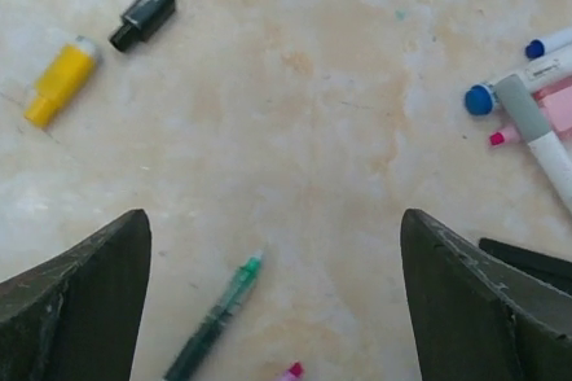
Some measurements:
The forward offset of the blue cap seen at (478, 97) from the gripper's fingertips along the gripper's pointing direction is 11.0 cm.
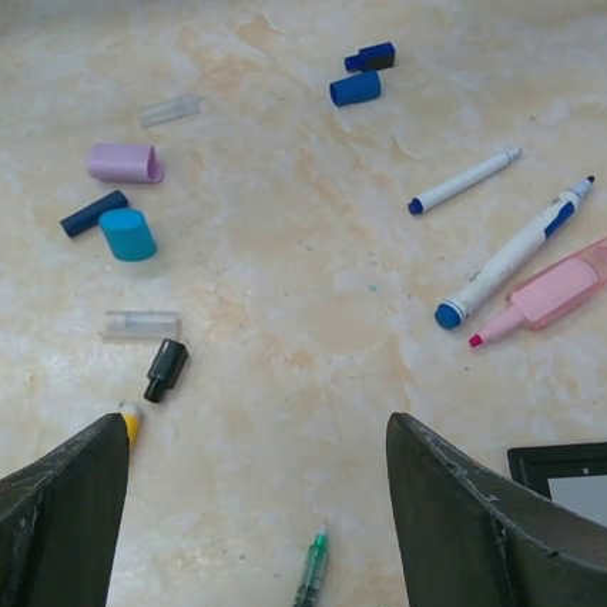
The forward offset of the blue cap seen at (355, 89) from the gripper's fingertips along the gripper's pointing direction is 30.6 cm.
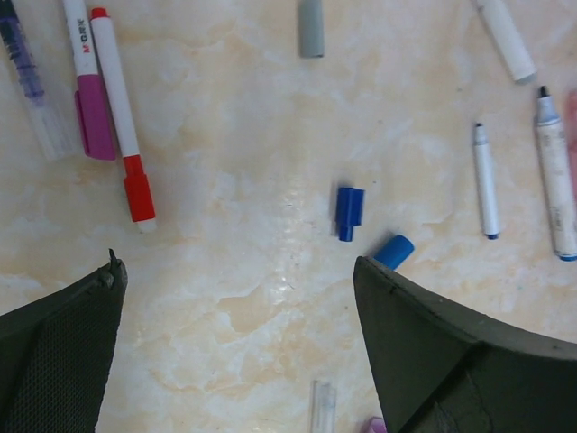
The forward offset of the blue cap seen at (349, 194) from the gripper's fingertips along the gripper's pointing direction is 8.1 cm.
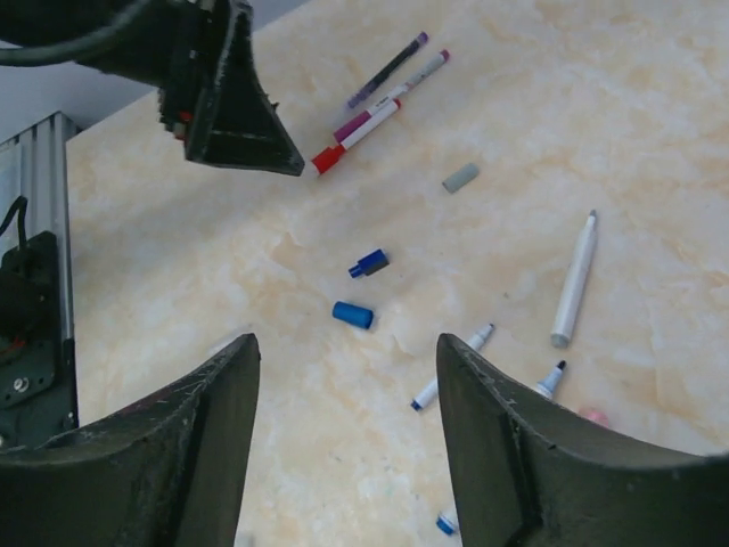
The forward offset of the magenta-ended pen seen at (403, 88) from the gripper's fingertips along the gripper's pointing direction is 37.3 cm.
